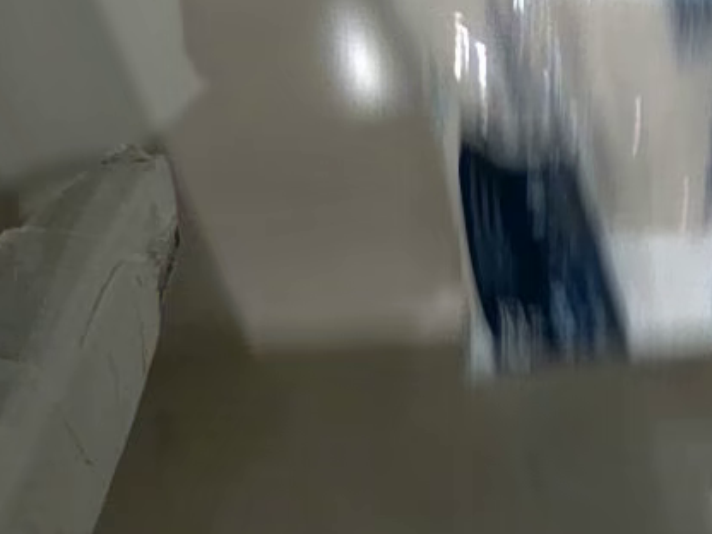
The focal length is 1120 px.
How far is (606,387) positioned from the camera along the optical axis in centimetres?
29.8

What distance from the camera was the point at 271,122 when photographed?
12.73 inches

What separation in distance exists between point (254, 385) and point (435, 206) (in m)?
0.078

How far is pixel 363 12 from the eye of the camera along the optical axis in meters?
0.295

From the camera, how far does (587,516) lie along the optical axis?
266mm

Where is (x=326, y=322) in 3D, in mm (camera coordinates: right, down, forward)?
(-8, 18, 358)

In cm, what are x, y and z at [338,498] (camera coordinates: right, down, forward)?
(-0.4, 6.0, 29.3)

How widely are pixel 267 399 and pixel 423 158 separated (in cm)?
8.6

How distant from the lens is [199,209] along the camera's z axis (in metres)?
0.348

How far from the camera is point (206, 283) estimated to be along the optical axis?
0.363 m

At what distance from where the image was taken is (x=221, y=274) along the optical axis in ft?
1.181

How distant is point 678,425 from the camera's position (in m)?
0.281

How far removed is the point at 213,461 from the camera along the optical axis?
31.9cm

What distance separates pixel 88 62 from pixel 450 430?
0.481ft

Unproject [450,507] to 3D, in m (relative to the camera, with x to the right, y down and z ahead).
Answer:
(0.025, 0.061, 0.281)
